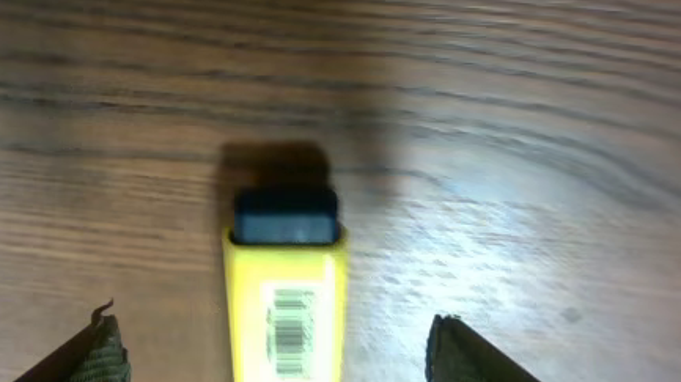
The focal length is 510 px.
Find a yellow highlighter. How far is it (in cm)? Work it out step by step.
Pixel: (282, 241)
Endpoints: (228, 312), (343, 312)
Apparent size = 343 - 228 = 115 px
Real size ≈ 2.4 cm
Distance = focal length × real size / apparent size = 510 × 2.4 / 115 = 10.6 cm
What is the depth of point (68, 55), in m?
0.10
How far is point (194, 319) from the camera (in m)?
0.13
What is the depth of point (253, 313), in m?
0.10
